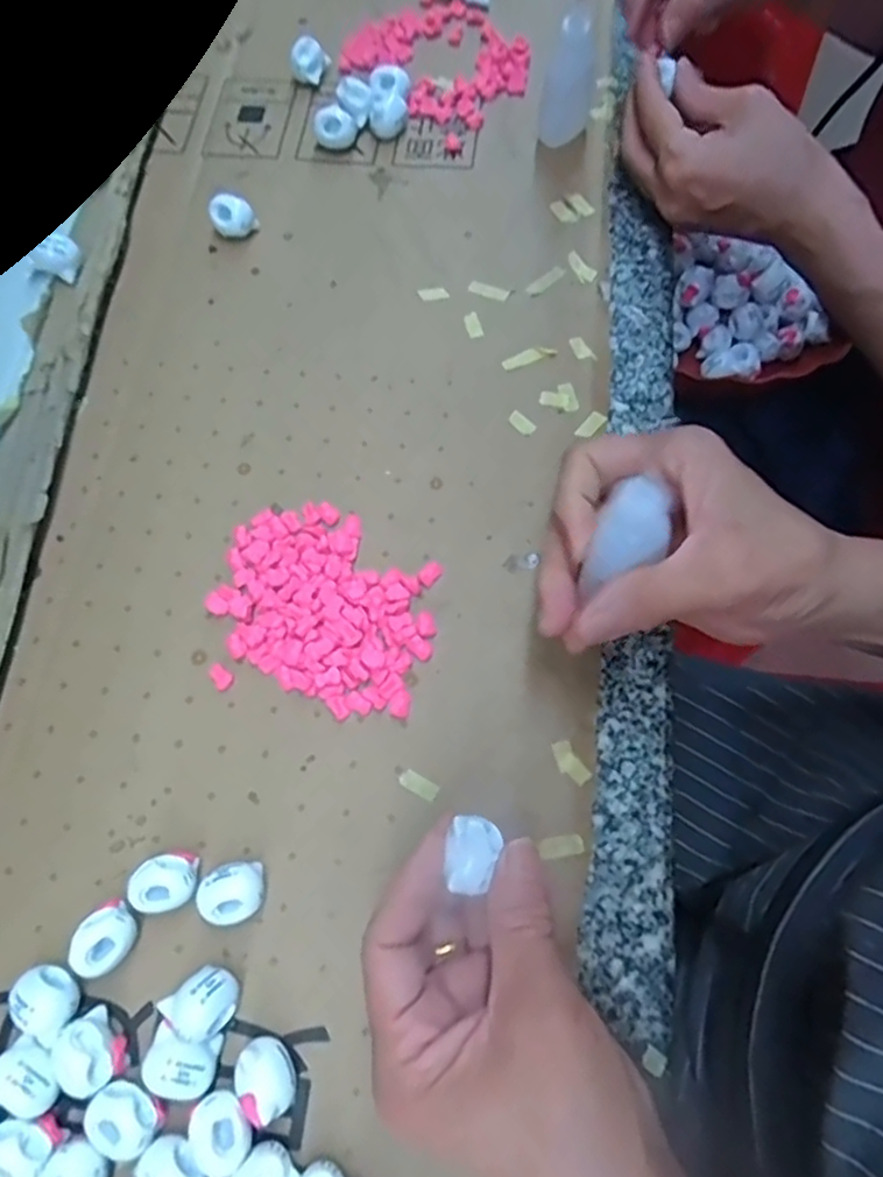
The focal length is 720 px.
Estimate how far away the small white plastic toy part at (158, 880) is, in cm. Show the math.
Endpoints: (126, 884), (197, 884)
Actual size ~ 2.9 cm
Size in pixels = 197 - 126 = 71 px
Depth = focal length * actual size / size in pixels = 720 * 2.9 / 71 = 29.4 cm
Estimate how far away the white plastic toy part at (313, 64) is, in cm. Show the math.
Endpoints: (309, 35), (310, 86)
Actual size ~ 3.2 cm
Size in pixels = sqrt((310 - 309)**2 + (86 - 35)**2) = 51 px
Depth = focal length * actual size / size in pixels = 720 * 3.2 / 51 = 45.2 cm
